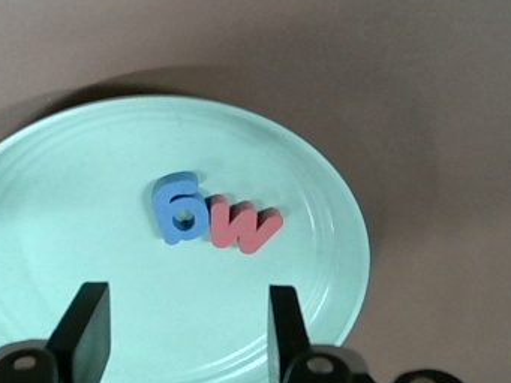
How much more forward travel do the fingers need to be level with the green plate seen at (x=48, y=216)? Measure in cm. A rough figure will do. roughly 10 cm
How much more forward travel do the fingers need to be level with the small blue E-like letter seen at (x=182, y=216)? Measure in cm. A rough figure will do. roughly 11 cm
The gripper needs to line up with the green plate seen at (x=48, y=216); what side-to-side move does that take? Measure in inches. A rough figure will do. left by 3 in
